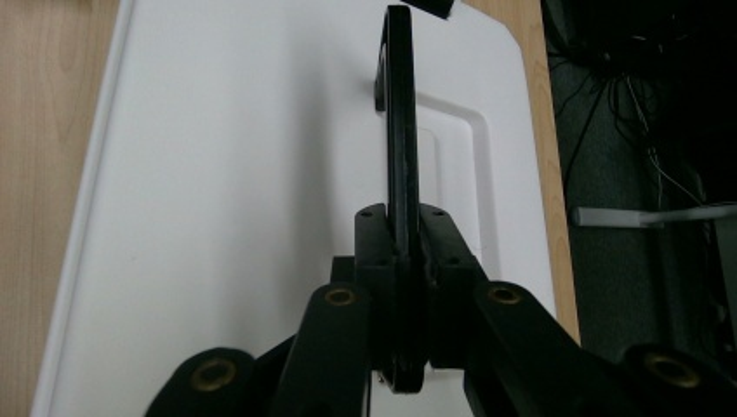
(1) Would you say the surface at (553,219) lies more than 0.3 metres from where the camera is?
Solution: yep
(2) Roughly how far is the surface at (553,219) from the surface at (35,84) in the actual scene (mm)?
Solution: Estimated: 478 millimetres.
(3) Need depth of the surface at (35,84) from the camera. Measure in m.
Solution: 0.253 metres.
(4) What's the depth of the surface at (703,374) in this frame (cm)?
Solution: That's 5.3 centimetres.
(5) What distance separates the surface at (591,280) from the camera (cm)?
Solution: Around 132.3 centimetres.
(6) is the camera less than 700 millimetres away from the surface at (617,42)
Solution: nope
